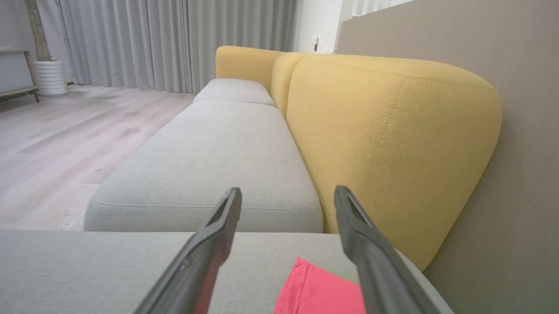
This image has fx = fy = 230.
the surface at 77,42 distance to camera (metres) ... 3.12
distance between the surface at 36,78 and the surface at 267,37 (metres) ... 2.63
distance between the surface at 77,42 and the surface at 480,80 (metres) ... 4.29
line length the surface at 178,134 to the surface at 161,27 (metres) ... 3.04
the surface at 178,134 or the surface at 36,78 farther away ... surface at 36,78
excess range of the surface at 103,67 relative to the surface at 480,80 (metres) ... 2.82
